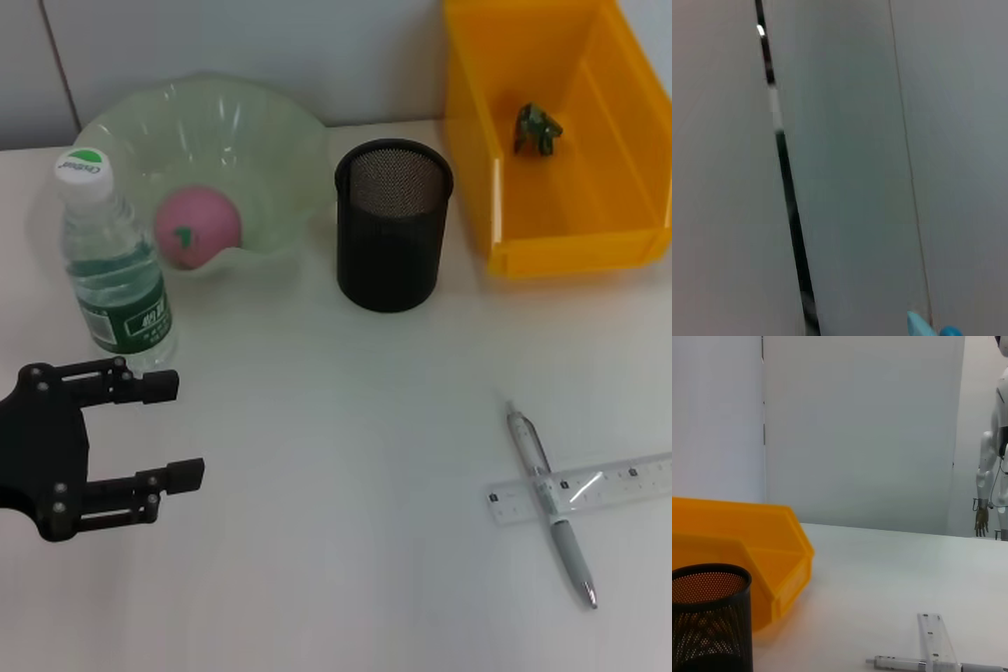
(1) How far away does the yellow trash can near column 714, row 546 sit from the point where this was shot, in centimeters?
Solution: about 44.1 cm
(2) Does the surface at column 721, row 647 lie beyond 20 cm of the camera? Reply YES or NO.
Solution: YES
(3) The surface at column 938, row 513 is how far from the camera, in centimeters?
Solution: about 91.0 cm
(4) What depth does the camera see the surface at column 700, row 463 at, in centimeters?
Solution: about 69.9 cm
